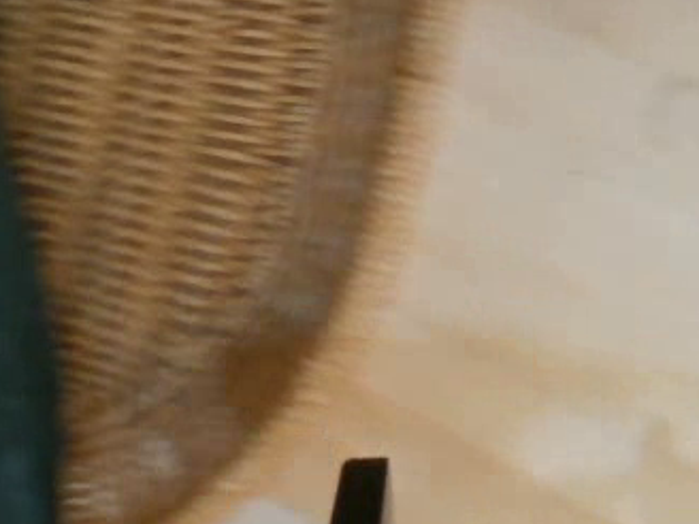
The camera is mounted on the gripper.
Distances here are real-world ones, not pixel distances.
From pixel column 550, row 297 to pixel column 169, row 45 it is 14 centimeters.
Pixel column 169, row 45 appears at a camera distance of 39 centimeters.
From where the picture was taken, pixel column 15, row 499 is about 34 centimeters away.
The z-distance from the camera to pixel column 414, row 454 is 38 centimeters.
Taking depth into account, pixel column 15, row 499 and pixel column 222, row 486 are 5 centimeters apart.
